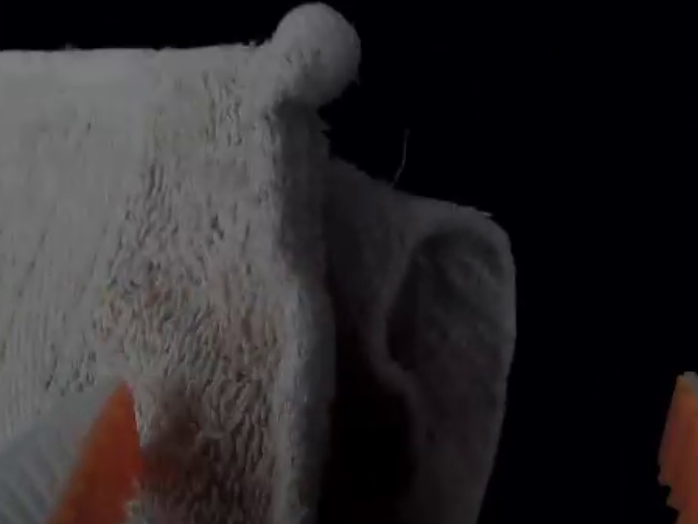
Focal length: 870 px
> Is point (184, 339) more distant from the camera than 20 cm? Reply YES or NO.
NO
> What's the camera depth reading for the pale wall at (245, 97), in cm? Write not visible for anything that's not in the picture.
not visible
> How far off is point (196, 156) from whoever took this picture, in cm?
14.8
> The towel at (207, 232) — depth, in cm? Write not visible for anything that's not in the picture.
14.5
